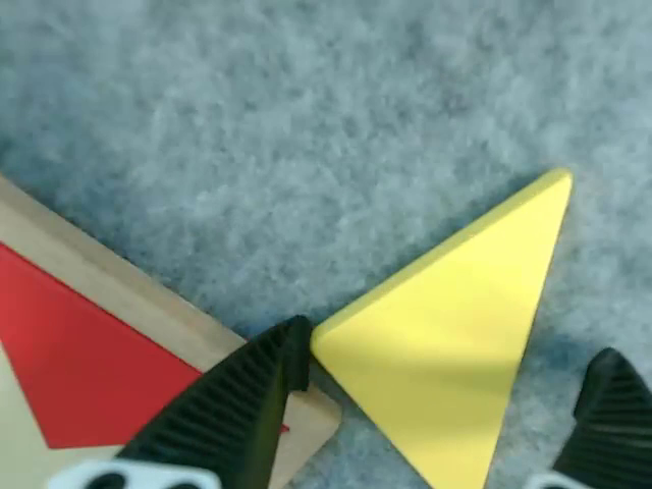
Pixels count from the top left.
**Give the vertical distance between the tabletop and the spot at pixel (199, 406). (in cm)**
3.1

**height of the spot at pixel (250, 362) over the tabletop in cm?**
1.9

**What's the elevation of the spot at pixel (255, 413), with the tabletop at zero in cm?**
3.2

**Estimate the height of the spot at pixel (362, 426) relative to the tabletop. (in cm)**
0.0

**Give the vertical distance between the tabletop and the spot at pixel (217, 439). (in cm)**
3.8

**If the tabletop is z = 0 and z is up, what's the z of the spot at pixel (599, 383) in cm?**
1.8

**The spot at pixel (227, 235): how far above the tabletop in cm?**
0.0

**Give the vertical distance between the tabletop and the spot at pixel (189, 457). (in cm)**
4.2

